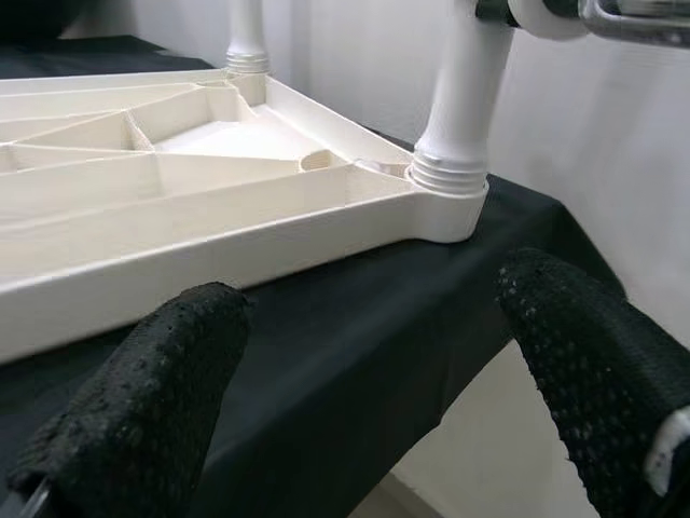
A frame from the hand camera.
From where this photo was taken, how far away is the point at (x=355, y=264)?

29.0 cm

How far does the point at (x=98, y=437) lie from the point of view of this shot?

5.4 cm

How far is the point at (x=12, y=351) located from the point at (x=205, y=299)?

16.6 cm

